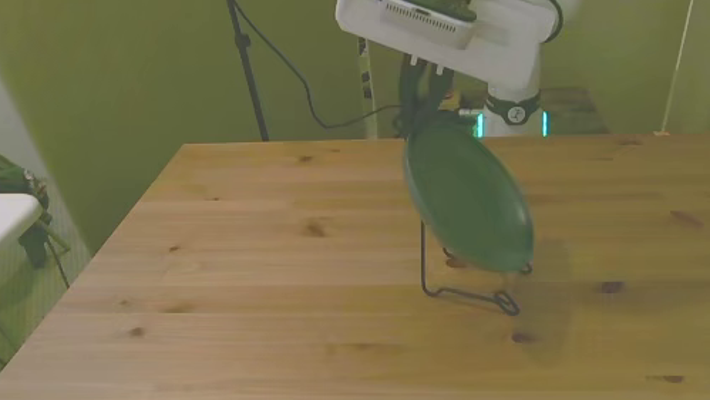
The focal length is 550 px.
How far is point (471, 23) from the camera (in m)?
0.504
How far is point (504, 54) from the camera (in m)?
0.506
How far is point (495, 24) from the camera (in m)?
0.497
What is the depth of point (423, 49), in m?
0.527
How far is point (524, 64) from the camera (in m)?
0.504
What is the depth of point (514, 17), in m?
0.486
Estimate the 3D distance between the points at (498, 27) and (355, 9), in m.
0.140
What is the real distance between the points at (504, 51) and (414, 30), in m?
0.087
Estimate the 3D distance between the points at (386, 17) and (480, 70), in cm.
10.2
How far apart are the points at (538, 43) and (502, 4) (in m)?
0.047
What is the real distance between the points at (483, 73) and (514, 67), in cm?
3.1
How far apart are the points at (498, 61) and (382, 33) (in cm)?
11.7
